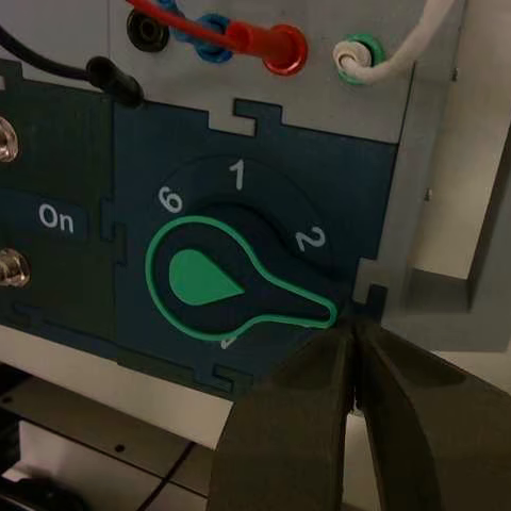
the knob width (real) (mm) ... 52
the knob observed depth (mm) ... 142
